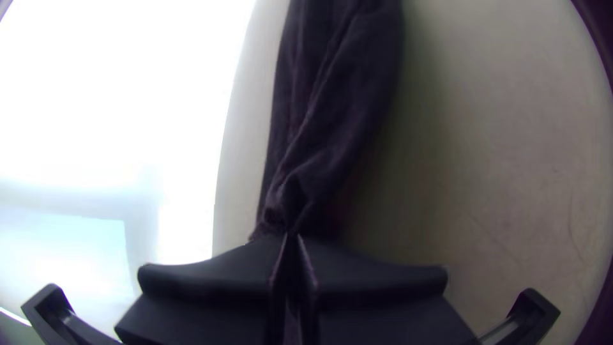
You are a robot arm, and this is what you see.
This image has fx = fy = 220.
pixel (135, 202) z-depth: 46.3 cm
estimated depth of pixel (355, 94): 11.2 cm
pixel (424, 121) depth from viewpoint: 10.2 cm
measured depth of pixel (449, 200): 8.8 cm
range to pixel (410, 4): 10.1 cm
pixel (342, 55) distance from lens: 11.3 cm
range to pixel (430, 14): 9.0 cm
